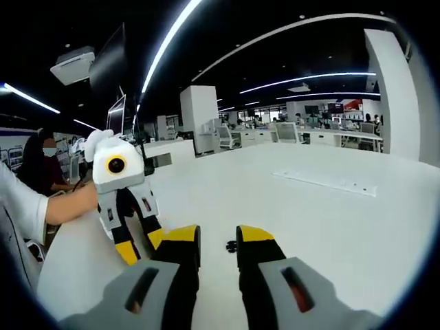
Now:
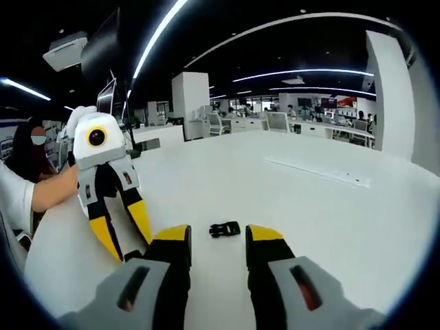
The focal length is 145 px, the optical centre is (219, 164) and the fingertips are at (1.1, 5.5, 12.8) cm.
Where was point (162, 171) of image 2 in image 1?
[176, 189]
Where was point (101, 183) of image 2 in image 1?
[121, 206]
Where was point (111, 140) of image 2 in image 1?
[131, 168]
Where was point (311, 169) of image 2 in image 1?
[318, 181]
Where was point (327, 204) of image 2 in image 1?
[334, 216]
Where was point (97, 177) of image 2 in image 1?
[117, 202]
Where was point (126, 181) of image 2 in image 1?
[146, 207]
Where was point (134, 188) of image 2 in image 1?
[153, 216]
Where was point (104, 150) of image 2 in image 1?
[124, 177]
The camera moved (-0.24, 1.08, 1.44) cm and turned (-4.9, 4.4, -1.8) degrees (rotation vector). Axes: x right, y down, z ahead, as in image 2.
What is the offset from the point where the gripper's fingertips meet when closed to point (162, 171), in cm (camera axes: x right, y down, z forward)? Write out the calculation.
Same point in image 1: (176, 189)
Lens distortion: small
Corrected for the turn = (176, 189) rotated by (4.9, -4.4, 1.8) degrees = (164, 175)
Disparity in y = 175 − 171 = 4 px, too small to triangulate
Depth by eye ≈ 34.0 cm
Right of the camera ≈ -14.1 cm
Down from the camera ≈ 1.8 cm
Offset = (right, down, depth) − fingertips = (-14.1, 1.8, 34.0) − (1.1, 5.5, 12.8) = (-15.2, -3.7, 21.2) cm
If I closed now, would that point be between the fingertips? no
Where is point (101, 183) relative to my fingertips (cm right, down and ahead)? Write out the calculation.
Same point in image 1: (121, 206)
Lens distortion: too large to triangulate
Depth by eye ≈ 14.4 cm
Right of the camera ≈ -15.7 cm
Down from the camera ≈ 2.6 cm
Offset = (right, down, depth) − fingertips = (-15.7, 2.6, 14.4) − (1.1, 5.5, 12.8) = (-16.8, -2.9, 1.6) cm
If I closed now, would that point be between the fingertips? no
